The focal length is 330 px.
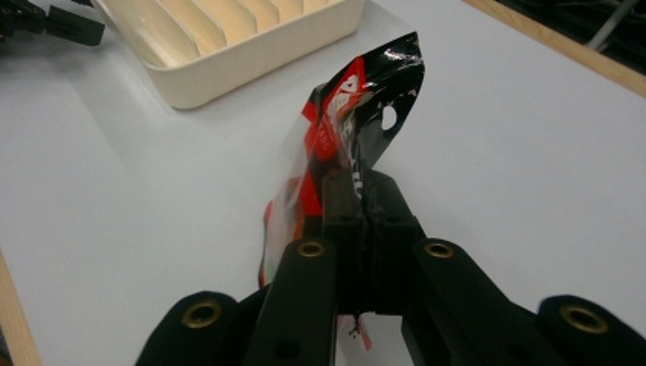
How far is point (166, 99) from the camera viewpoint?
265 millimetres

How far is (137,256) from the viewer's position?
0.685ft

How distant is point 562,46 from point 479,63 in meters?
0.125

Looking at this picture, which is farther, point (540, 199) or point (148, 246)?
point (540, 199)

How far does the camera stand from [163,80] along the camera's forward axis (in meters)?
0.241

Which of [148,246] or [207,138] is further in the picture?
[207,138]

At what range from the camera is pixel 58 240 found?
21.2 centimetres

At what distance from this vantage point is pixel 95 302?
193mm

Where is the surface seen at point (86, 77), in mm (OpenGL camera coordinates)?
(-213, 95, -296)

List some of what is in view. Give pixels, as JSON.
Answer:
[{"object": "cream ribbed tray", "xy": [227, 38]}, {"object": "clear plastic packet", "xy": [335, 144]}]

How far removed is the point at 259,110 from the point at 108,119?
123 mm

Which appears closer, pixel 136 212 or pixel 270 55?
pixel 136 212

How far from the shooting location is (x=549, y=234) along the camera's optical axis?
232 millimetres

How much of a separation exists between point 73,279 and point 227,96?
176 mm

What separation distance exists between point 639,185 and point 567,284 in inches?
4.70

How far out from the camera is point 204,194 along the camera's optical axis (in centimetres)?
23.6

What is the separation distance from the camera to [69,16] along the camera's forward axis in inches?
11.03

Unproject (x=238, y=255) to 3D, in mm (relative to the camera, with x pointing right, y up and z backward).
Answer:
(-54, -47, -213)
